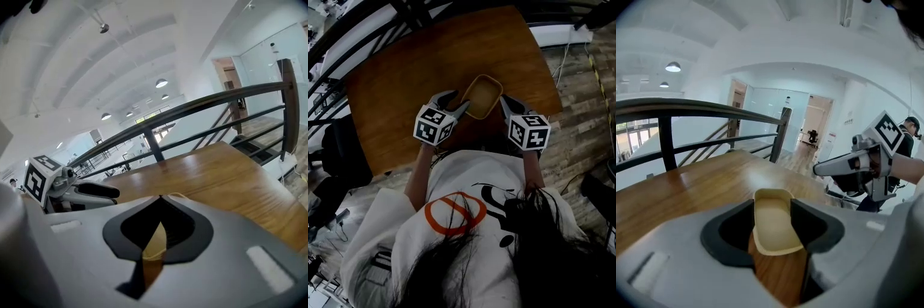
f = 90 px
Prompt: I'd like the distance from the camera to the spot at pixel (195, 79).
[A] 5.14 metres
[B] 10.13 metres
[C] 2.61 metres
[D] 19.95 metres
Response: [C]

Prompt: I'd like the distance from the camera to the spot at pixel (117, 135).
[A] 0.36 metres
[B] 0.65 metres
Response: [B]

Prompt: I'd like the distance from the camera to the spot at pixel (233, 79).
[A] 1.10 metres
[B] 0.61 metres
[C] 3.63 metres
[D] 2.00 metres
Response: [D]

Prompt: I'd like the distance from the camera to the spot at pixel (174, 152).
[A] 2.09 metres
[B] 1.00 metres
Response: [A]

